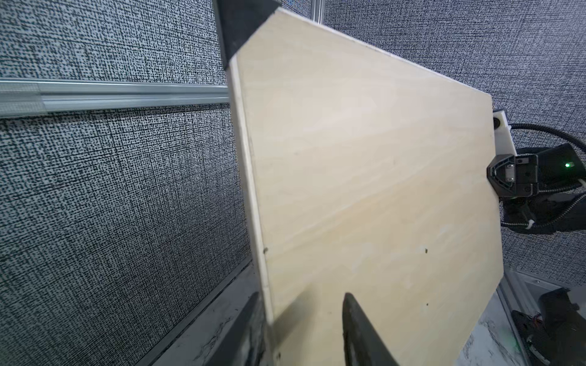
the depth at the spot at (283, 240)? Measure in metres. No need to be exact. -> Looks like 0.09 metres.
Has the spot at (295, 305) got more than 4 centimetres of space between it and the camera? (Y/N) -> Y
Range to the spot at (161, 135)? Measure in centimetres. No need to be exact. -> Maybe 37 centimetres.
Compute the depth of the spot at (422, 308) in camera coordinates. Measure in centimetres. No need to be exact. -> Depth: 18 centimetres.
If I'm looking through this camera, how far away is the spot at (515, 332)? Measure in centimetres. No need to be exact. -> Looks like 50 centimetres.
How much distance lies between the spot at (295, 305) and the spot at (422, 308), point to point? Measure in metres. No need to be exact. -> approx 0.14 metres
